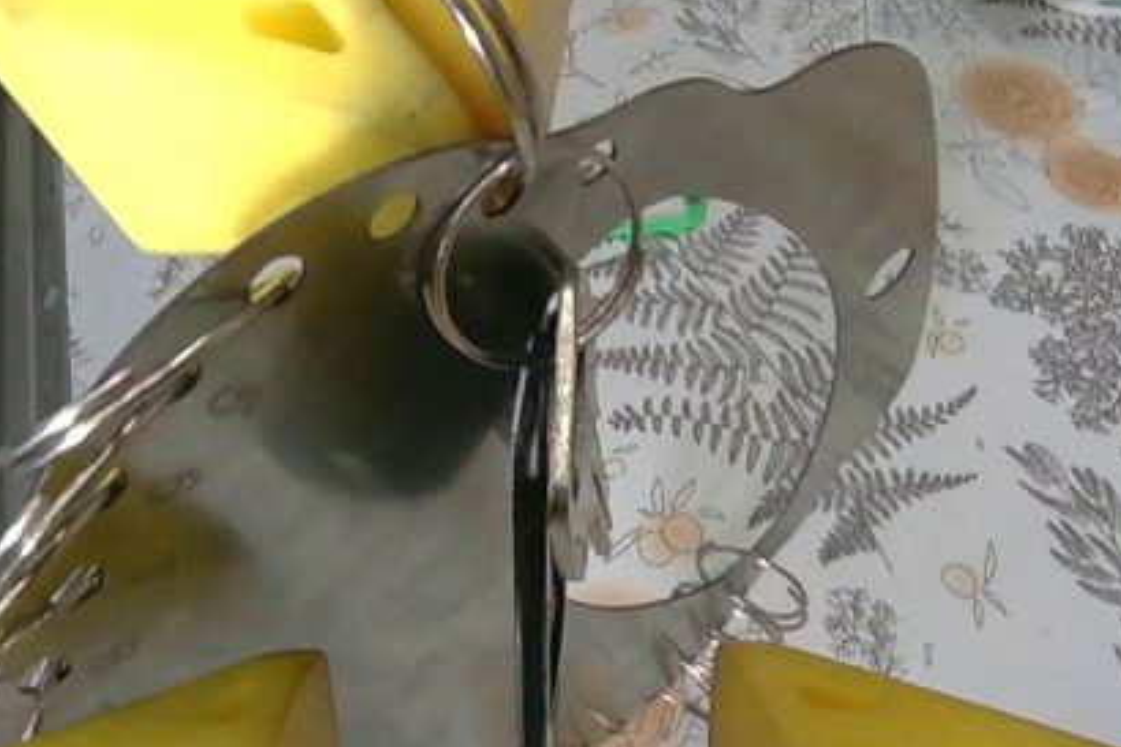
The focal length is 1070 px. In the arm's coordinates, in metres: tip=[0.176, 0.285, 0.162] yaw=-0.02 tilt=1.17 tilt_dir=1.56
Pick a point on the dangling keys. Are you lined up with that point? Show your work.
Dangling keys: at (537, 461)
Spot straight below the gripper: below the picture
Offset right in the picture: about 0.002 m
Offset up in the picture: about 0.012 m
Picture right, in the arm's axes = (cos(yaw), sin(yaw)) = (cos(-0.02), sin(-0.02)) = (1.000, -0.020)
Picture up, in the arm's axes = (-sin(yaw), cos(yaw)) = (0.020, 1.000)
Move = offset right * picture right + offset up * picture up = 0.002 * (1.000, -0.020) + 0.012 * (0.020, 1.000) = (0.002, 0.012) m
Target = tip + move = (0.176, 0.285) + (0.002, 0.012) = (0.178, 0.297) m
Distance to move = sqrt(0.002^2 + 0.012^2) = 0.012 m
Lined up (within 0.02 m)? 0.012 < 0.02, so yes
